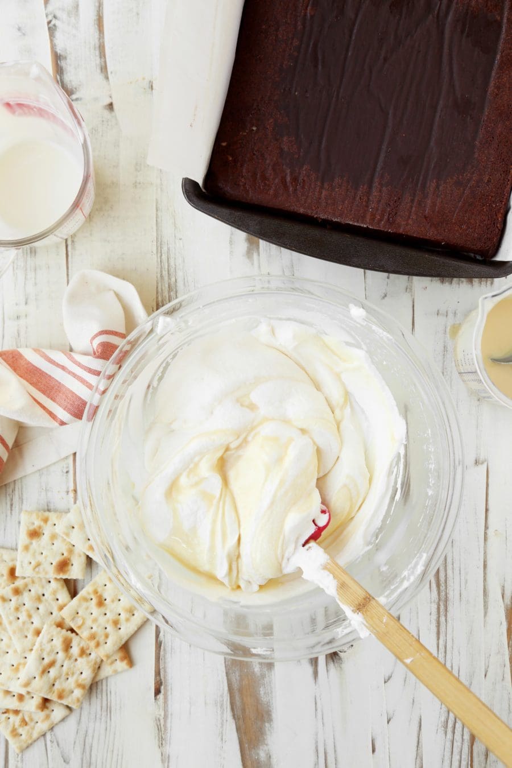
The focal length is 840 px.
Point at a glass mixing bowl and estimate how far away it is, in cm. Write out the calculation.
Position in the image: (390, 537)
Edges: (98, 553), (448, 399)
Size in pixels = √((448 − 98)² + (553 − 399)²) = 382 px
Real size ≈ 25.4 cm
Distance = focal length × real size / size in pixels = 840 × 25.4 / 382 = 55.9 cm
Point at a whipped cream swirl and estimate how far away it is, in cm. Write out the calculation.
Position in the image: (263, 448)
Edges: (153, 544), (367, 355)
Size in pixels = √((367 − 153)² + (544 − 355)²) = 286 px
Real size ≈ 18.7 cm
Distance = focal length × real size / size in pixels = 840 × 18.7 / 286 = 54.9 cm
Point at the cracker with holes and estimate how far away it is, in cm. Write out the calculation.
Position in the image: (103, 616)
Edges: (85, 587), (121, 644)
Size in pixels = √((121 − 85)² + (644 − 587)²) = 67 px
Real size ≈ 4.9 cm
Distance = focal length × real size / size in pixels = 840 × 4.9 / 67 = 61.4 cm
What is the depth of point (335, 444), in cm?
55.4
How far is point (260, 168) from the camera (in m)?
0.56
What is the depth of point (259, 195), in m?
0.56
